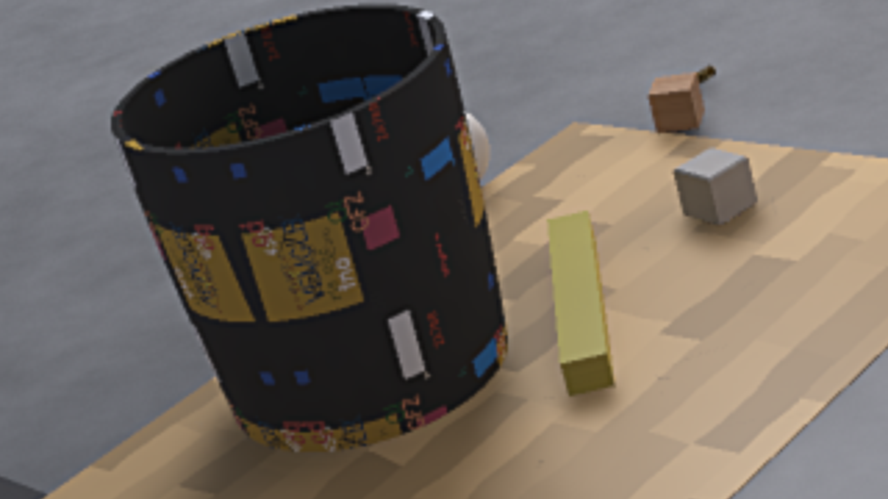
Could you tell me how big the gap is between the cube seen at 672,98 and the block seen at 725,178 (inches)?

roughly 3.0 in

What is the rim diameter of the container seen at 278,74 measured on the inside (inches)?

roughly 5.0 in

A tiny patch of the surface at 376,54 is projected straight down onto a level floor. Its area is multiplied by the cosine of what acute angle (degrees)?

roughly 88 degrees

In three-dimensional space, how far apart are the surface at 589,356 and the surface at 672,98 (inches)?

roughly 9.1 in

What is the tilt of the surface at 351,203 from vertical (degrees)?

roughly 2 degrees

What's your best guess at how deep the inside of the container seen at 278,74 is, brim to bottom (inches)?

roughly 5.2 in

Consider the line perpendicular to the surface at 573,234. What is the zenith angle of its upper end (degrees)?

roughly 1 degree

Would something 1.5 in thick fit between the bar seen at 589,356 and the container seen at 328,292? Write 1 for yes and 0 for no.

0

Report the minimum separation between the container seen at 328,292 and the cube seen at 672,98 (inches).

roughly 6.2 in

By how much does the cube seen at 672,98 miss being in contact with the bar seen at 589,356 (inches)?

roughly 4.1 in

